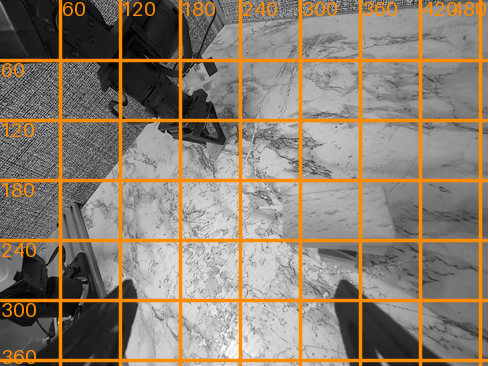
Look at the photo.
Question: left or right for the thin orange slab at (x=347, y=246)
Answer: Right

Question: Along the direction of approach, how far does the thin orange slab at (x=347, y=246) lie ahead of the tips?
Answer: 32 mm

